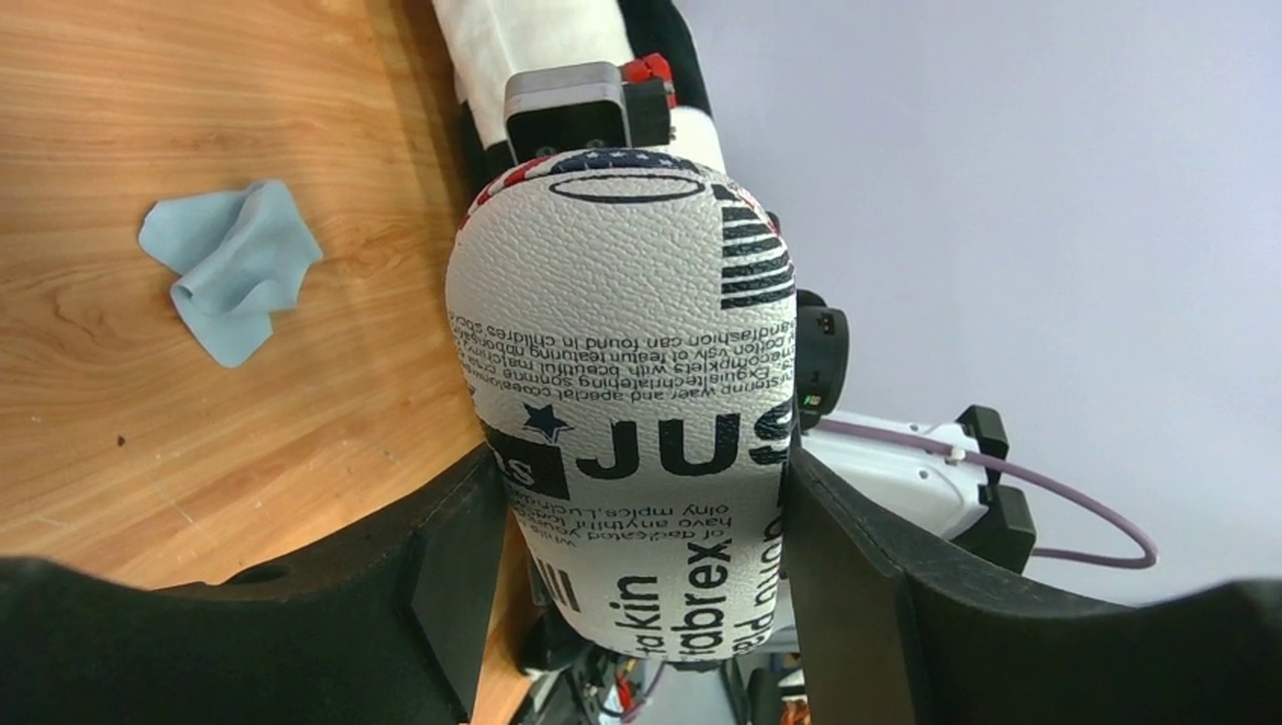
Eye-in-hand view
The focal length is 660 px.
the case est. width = 6 cm
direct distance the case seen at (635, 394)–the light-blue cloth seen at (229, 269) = 32 cm
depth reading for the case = 11 cm
